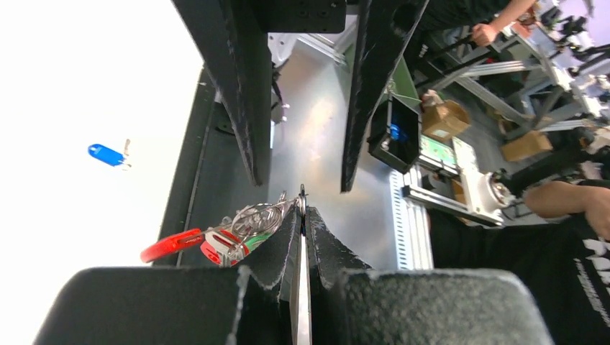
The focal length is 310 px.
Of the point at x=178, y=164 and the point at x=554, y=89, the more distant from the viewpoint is the point at x=554, y=89.
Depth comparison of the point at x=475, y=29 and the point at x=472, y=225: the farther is the point at x=475, y=29.
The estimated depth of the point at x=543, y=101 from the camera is 3.278 m.
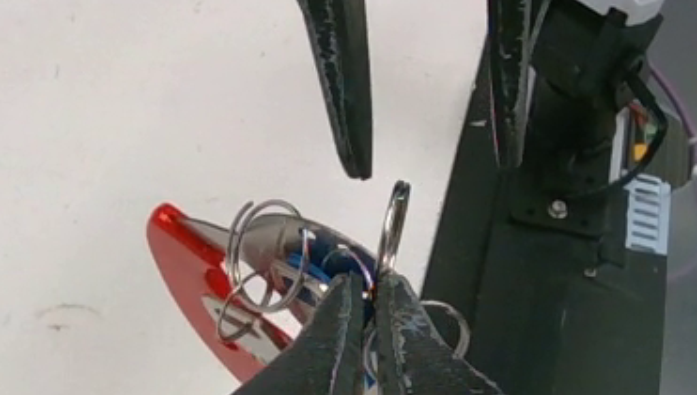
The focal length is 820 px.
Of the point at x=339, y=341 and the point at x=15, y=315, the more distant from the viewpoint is the point at x=15, y=315.
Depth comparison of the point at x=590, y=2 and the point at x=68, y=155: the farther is the point at x=68, y=155.
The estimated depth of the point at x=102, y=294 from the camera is 0.577 m.
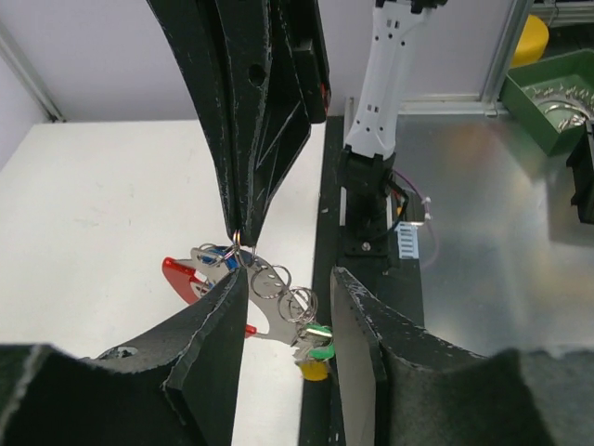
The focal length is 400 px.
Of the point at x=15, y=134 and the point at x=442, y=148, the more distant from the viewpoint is the point at x=15, y=134.
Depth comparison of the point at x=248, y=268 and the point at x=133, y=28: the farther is the point at x=133, y=28.
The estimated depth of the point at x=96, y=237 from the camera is 0.727 m.
